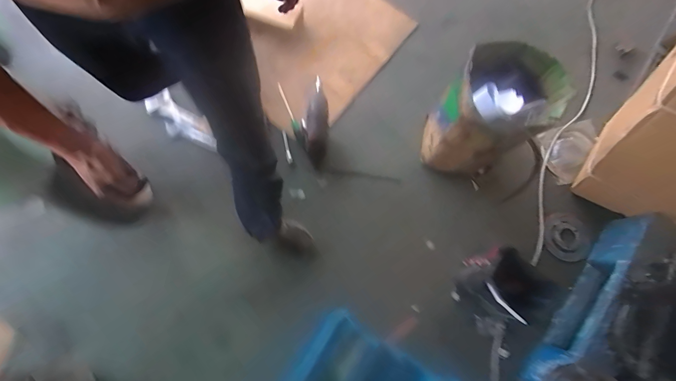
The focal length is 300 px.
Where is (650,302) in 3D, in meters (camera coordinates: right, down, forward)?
(0.777, 0.278, 0.750)

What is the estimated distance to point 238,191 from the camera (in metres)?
0.896

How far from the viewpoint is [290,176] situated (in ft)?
3.551

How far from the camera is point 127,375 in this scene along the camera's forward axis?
3.123 ft

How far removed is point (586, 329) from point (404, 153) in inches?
31.12

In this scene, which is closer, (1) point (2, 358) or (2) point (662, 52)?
(1) point (2, 358)

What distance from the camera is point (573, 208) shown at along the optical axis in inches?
42.63

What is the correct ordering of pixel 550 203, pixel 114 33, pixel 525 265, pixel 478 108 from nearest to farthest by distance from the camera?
pixel 114 33 < pixel 478 108 < pixel 525 265 < pixel 550 203

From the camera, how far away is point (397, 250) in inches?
43.53

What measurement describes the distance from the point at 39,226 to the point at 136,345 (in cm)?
53.5

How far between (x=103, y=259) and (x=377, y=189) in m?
0.964

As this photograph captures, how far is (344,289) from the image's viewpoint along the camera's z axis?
0.961 meters

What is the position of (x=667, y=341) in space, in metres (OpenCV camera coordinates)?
(0.825, 0.377, 0.755)

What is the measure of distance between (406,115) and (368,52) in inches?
12.75

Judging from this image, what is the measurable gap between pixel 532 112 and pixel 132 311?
1418 millimetres

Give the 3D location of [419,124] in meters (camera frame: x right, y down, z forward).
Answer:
(0.313, -0.252, 1.153)

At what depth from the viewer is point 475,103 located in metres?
0.779

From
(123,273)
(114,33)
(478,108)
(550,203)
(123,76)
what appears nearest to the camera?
(114,33)

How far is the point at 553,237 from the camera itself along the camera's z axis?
106.2 centimetres

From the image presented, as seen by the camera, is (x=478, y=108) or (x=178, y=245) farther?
(x=178, y=245)

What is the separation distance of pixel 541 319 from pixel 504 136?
0.534 m

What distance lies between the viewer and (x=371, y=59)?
1.252 m

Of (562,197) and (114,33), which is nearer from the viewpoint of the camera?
(114,33)
